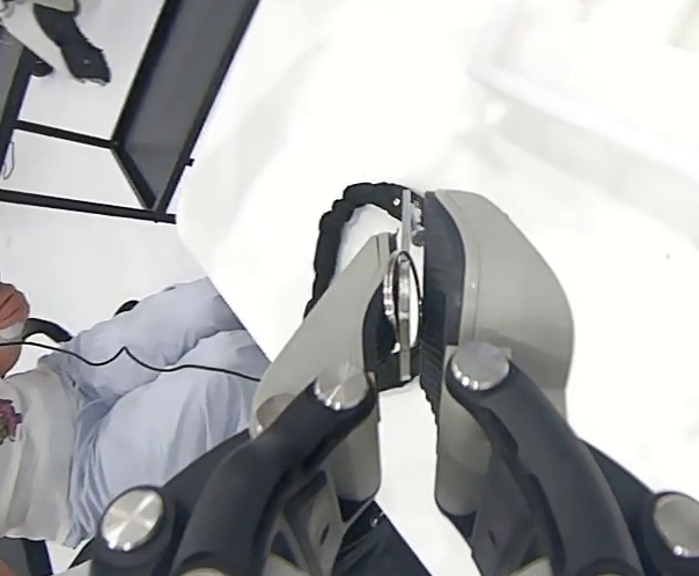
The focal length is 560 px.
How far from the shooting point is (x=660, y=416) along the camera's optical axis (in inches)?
14.27

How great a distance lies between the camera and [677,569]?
6.6 cm

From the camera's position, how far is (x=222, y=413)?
0.944 metres

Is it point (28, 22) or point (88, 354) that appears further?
point (88, 354)

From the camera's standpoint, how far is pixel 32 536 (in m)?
1.002

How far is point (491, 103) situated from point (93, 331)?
2.879 feet

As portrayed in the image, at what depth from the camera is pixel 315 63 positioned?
0.626m

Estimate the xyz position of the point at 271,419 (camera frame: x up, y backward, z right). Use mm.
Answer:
(-20, -89, -12)

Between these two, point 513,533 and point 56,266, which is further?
point 56,266

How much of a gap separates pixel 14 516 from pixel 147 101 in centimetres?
88.8

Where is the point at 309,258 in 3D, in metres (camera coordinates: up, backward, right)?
(0.034, -0.621, -0.046)

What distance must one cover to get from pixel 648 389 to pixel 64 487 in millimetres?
953

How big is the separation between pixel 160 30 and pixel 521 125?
117.5 centimetres

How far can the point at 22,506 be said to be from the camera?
959mm

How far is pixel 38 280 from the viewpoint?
273.0 centimetres

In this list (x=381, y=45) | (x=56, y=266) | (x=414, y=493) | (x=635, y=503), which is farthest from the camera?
(x=56, y=266)

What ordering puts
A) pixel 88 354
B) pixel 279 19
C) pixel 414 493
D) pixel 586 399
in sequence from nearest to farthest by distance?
pixel 586 399 → pixel 414 493 → pixel 279 19 → pixel 88 354

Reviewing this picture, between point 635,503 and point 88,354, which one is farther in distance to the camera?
point 88,354

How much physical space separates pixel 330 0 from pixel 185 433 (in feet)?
2.269

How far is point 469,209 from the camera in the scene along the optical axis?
11.0 cm

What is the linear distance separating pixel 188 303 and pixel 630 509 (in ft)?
3.152

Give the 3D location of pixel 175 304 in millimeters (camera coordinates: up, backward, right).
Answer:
(-25, -996, -297)

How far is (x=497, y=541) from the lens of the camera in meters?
0.084
